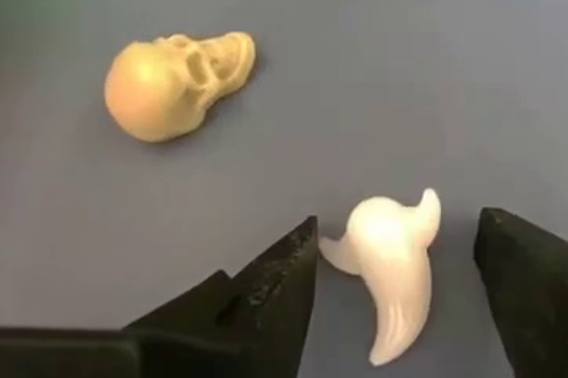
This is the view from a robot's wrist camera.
<question>If the arm was aimed at the cream skull but stopped at the white ghost, on which side of its target did it miss, left or right?
1) right 2) left</question>
<answer>1</answer>
<question>Where should a robot be, left or right of the white ghost, to push it away from the side edge of the picture it's nearest?
1) left 2) right</question>
<answer>2</answer>
<question>If the robot must leave behind whichever item appears nearer the top of the photo, which of the cream skull or the white ghost does it take?
1) the white ghost 2) the cream skull</question>
<answer>1</answer>
